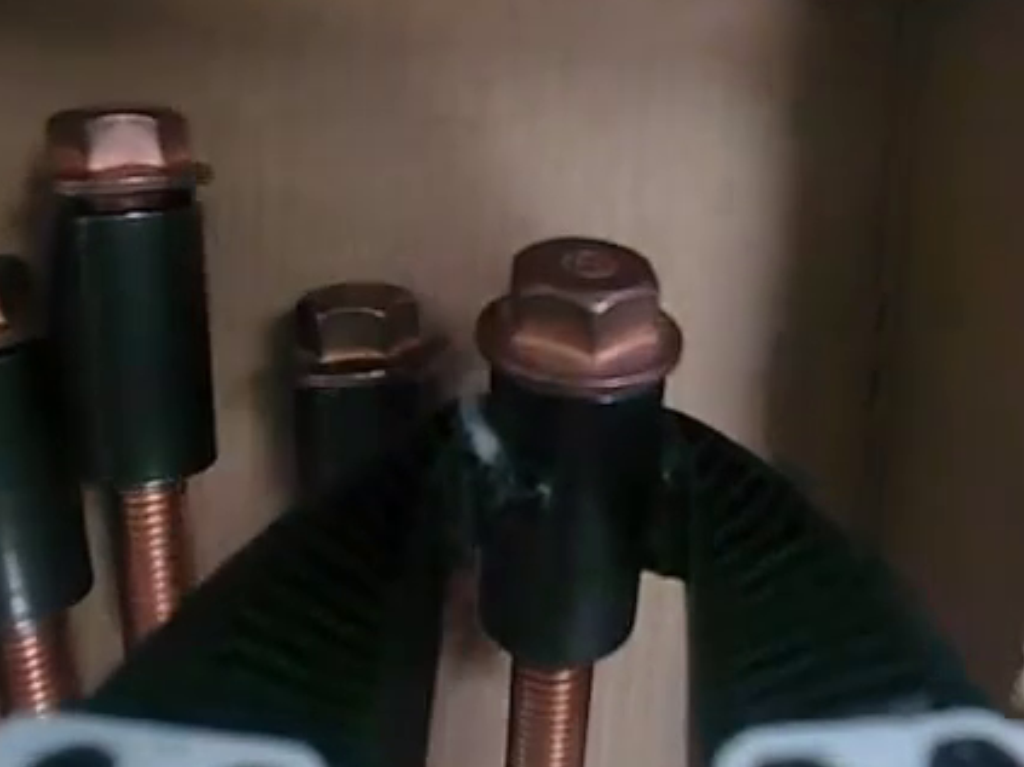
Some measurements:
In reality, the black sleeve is 2.0 cm wide.
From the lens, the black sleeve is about 12.0 cm away.
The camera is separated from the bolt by 11.2 cm.
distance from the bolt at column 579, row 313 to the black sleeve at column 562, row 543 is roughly 2.7 cm
